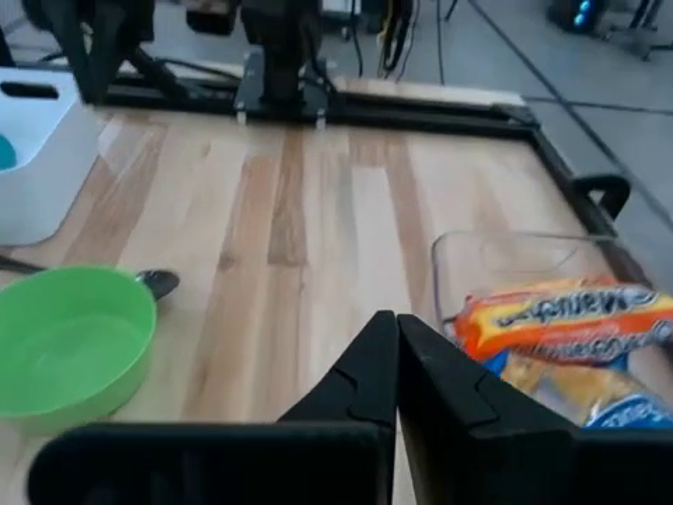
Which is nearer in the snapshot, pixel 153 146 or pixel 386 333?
pixel 386 333

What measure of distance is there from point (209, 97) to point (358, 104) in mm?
209

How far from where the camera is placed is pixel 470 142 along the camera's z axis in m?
0.652

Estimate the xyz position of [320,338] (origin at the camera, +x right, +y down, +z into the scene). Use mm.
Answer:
(-13, 70, 372)

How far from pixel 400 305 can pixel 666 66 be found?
4.747 metres

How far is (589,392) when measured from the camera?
218 millimetres

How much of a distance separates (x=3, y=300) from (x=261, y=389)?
187mm

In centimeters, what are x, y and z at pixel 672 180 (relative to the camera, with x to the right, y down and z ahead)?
(181.2, -39.0, 236.5)

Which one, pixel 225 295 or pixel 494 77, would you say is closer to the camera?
pixel 225 295

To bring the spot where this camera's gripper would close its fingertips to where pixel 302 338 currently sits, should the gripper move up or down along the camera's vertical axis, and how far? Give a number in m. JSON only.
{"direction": "down", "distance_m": 0.051}

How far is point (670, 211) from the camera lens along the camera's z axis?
2129mm

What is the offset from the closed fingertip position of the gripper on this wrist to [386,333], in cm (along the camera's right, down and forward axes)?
(-0.5, -0.2, -1.8)

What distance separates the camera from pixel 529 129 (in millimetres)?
660

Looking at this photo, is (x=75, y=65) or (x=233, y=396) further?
(x=233, y=396)

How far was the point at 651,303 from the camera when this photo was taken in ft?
0.842

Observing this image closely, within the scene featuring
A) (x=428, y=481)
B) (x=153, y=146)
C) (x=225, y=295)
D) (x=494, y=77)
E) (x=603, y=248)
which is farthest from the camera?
(x=494, y=77)

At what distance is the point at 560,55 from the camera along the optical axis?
12.319 ft

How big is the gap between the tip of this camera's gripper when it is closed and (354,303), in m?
0.295

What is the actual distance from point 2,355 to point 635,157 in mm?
2991

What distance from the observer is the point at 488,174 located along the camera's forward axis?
590 mm

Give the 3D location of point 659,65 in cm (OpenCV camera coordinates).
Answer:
(283.6, -164.3, 384.5)

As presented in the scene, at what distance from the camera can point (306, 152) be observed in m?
0.583

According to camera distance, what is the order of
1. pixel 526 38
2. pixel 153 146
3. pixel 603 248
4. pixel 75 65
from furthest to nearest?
1. pixel 526 38
2. pixel 153 146
3. pixel 603 248
4. pixel 75 65

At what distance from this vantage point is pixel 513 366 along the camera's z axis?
223 millimetres

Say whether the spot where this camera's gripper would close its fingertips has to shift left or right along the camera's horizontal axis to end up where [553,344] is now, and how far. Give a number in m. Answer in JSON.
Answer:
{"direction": "right", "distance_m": 0.111}

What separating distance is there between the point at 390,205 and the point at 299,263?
14.3 centimetres

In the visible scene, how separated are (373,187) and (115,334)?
0.316 metres
